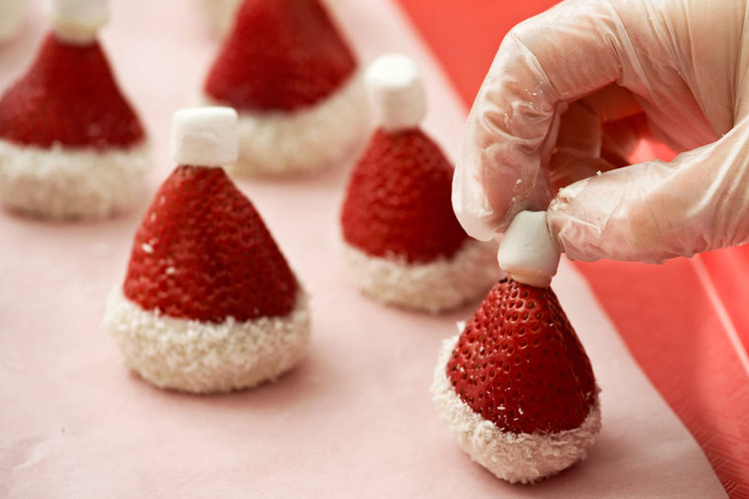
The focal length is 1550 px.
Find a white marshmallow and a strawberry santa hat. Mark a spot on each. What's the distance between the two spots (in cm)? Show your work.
White marshmallow: at (395, 92), depth ≈ 37.0 cm
Strawberry santa hat: at (208, 275), depth ≈ 34.1 cm
Difference in the image plane ≈ 5.9 cm
Depth difference = 37.0 - 34.1 = 2.9 cm
Straight-line distance = √(difference in the image plane² + depth difference²) = √(5.9² + 2.9²) = 6.6 cm
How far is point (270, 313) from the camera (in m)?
0.348
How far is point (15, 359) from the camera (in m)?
0.361
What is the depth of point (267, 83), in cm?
42.8
